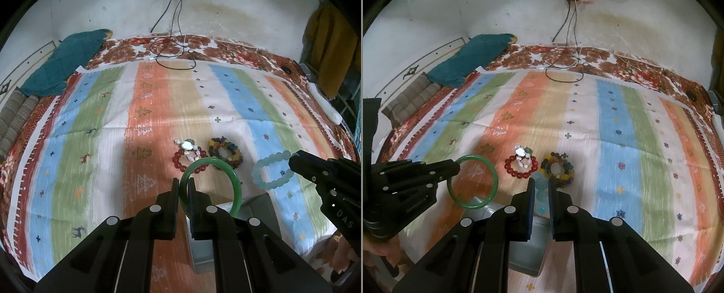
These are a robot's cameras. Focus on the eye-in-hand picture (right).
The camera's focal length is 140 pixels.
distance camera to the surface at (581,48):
74.9 cm.
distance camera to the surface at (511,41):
85.3 cm.
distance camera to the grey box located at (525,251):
20.1 cm.
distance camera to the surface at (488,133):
38.5 cm.
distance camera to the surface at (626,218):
22.5 cm.
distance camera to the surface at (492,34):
81.2 cm.
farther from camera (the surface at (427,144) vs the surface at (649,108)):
The surface at (649,108).
